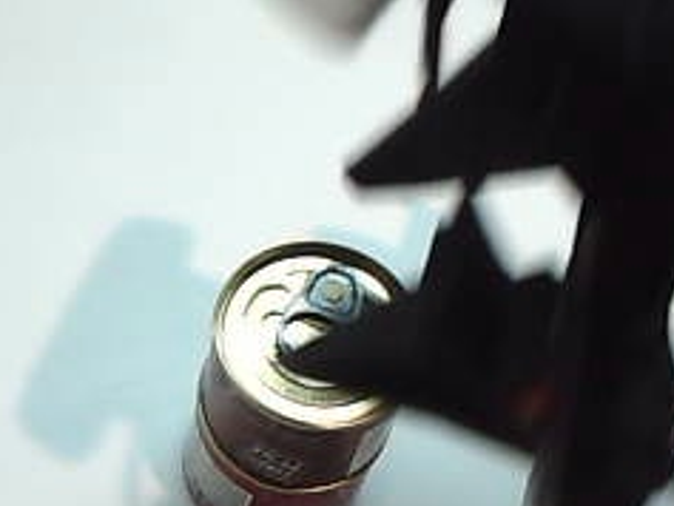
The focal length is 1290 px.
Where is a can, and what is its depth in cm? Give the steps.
Pixel: (291, 433)
Opposite edges: (203, 374), (388, 408)
Apparent size = sqrt((388 - 203)^2 + (408 - 374)^2) = 188 px
Physical size: about 4.8 cm
Depth = focal length * physical size / apparent size = 1290 * 4.8 / 188 = 32.9 cm
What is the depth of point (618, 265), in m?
0.25
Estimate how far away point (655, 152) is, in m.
0.25
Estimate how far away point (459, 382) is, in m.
0.26
